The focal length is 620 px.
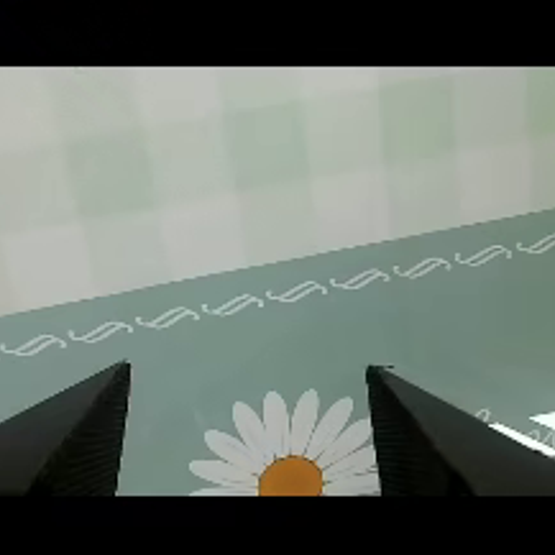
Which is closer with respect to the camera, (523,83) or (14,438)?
(14,438)

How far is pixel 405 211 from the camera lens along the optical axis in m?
0.326

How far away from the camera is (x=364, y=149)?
0.315 metres

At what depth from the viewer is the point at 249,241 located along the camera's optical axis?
31.6 cm

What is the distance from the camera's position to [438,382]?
353 millimetres

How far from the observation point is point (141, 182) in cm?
30.1

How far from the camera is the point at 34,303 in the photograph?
306 mm

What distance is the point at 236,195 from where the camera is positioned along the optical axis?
0.310 meters

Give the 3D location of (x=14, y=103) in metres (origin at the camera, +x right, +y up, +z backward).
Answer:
(-0.123, 0.081, -0.284)

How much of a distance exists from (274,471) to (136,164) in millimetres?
186

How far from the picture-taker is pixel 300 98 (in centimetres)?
30.4

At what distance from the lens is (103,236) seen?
0.304 meters

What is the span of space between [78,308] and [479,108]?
229 mm

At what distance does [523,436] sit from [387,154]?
0.189 m

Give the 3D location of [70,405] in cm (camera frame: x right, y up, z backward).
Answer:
(-3.3, -2.0, -9.6)

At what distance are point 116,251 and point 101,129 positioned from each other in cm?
6.0

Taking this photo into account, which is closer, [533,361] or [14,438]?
[14,438]

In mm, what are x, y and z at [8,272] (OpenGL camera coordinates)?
(-133, 3, -301)

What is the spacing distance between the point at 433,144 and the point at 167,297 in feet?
0.519

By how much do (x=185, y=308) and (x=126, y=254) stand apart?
0.041 metres
